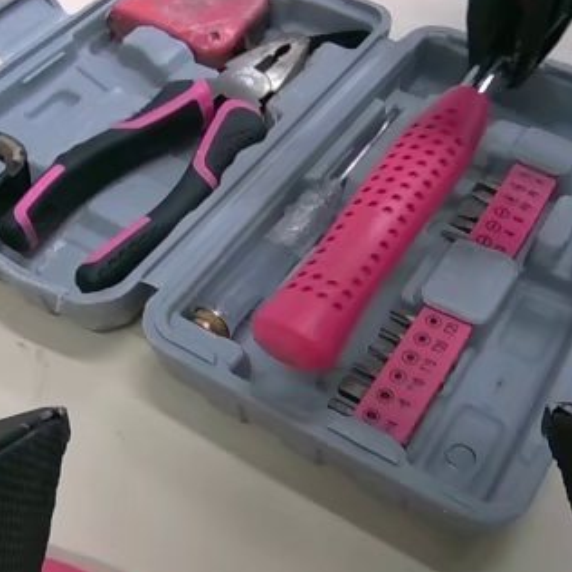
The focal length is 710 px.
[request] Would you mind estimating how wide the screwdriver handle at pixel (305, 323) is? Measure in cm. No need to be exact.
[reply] Probably around 2 cm.
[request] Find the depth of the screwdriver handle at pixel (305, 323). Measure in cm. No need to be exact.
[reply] The screwdriver handle at pixel (305, 323) sits about 19 cm away.
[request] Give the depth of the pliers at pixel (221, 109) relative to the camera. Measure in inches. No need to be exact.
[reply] Close to 11 in.
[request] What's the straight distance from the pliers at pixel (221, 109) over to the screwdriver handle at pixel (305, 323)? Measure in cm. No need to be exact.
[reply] Roughly 12 cm.
